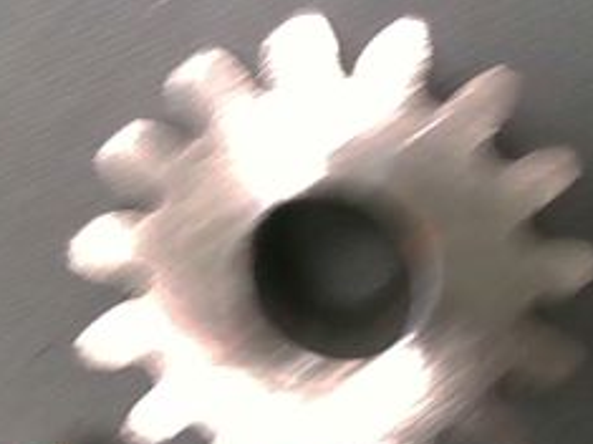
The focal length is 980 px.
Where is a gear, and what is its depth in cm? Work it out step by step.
Pixel: (314, 384)
Opposite edges: (204, 52), (433, 436)
Size in the image = √((433 − 204)² + (436 − 52)²) = 447 px
Physical size ≈ 3.7 cm
Distance from the camera = focal length × physical size / size in the image = 980 × 3.7 / 447 = 8.1 cm
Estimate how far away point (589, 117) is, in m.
0.10
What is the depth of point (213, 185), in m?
0.08
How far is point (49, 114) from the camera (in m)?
0.10
